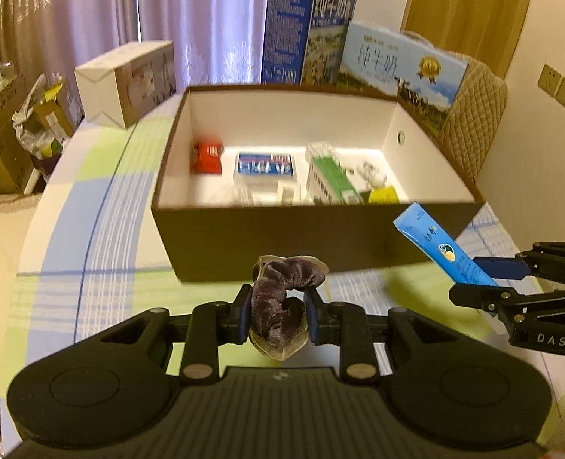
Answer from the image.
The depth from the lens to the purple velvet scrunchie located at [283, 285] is 141 millimetres.
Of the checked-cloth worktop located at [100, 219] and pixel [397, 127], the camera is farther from pixel [397, 127].
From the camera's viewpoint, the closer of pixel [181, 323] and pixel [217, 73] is pixel [181, 323].
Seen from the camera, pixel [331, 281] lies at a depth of 312 millimetres.
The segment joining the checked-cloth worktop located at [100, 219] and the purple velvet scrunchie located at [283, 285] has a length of 315 millimetres.
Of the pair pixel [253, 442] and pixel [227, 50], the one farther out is pixel [227, 50].
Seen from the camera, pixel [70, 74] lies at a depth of 983 millimetres.
